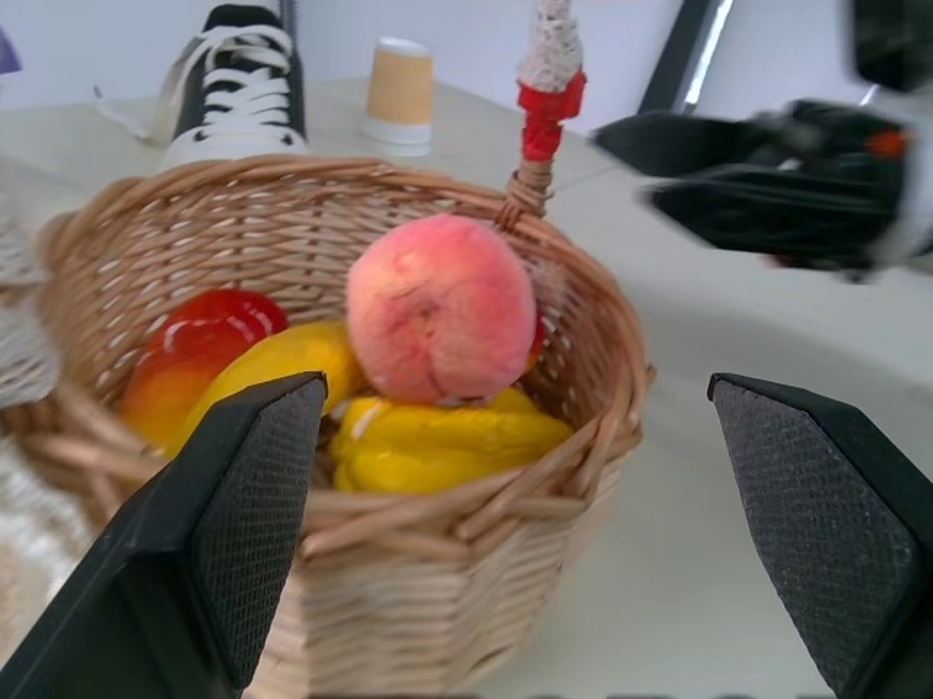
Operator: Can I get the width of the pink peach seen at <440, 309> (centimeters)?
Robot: 6.3 centimeters
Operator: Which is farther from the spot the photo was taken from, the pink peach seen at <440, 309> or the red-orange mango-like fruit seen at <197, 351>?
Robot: The red-orange mango-like fruit
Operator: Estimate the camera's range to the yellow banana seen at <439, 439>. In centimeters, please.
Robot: 18.9 centimeters
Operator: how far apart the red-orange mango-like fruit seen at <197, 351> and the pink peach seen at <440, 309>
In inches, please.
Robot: 3.7 inches
